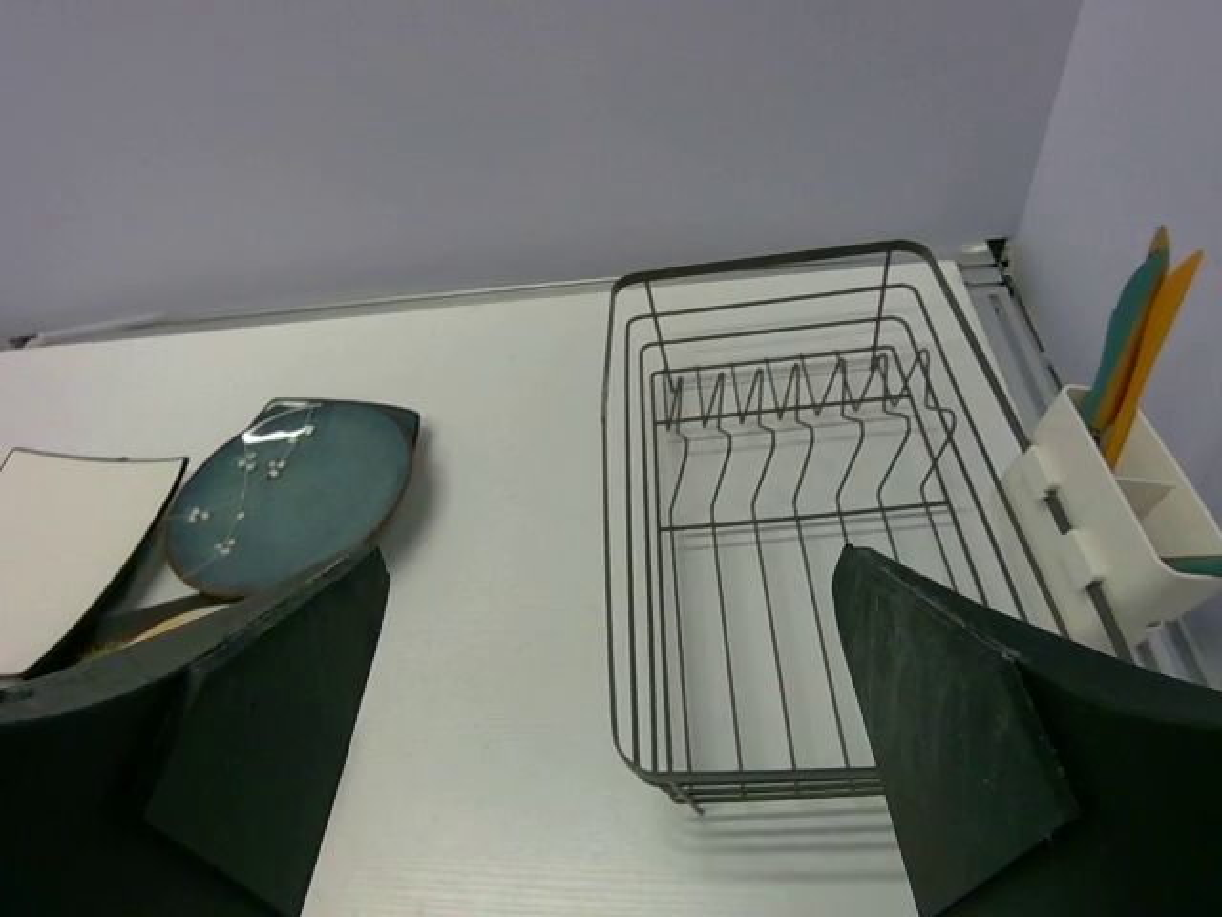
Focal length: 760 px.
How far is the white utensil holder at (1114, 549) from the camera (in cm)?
38.2
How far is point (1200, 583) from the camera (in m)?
0.34
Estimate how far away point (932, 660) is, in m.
0.10
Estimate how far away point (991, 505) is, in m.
0.54
